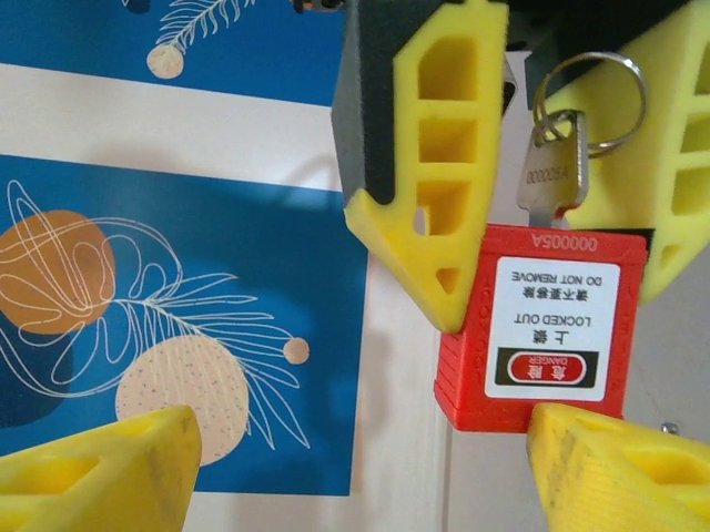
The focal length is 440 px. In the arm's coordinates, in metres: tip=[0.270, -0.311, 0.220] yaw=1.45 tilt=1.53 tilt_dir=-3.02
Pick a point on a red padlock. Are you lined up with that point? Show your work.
Red padlock: pixel (537, 333)
Spot straight below the gripper: (462, 435)
Offset right in the picture ≈ 0.023 m
Offset up in the picture ≈ 0.012 m
Picture right, in the arm's axes = (cos(yaw), sin(yaw)) = (cos(1.45), sin(1.45)) = (0.121, 0.993)
Picture up, in the arm's axes = (-sin(yaw), cos(yaw)) = (-0.993, 0.121)
Move = offset right * picture right + offset up * picture up = 0.023 * (0.121, 0.993) + 0.012 * (-0.993, 0.121) = (-0.009, 0.024) m
Target = tip + move = (0.270, -0.311) + (-0.009, 0.024) = (0.261, -0.287) m
Length of the move = sqrt((-0.009)^2 + 0.024^2) = 0.026 m
Lined up (within 0.02 m)? 0.026 >= 0.02, so no
